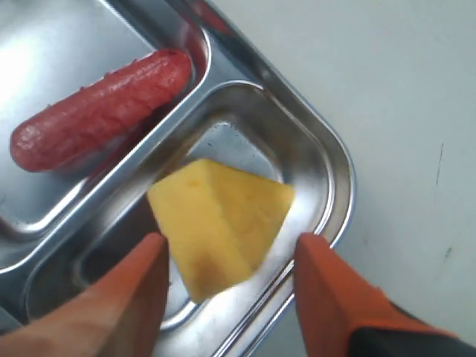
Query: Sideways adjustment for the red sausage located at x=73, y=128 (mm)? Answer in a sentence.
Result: It comes to 76mm left.
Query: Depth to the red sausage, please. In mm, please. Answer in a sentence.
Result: That's 174mm.
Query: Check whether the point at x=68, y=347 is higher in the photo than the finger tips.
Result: No.
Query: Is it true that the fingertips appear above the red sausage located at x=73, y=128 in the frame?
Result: No.
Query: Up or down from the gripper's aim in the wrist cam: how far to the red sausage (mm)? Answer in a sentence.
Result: I'd say 26mm up.
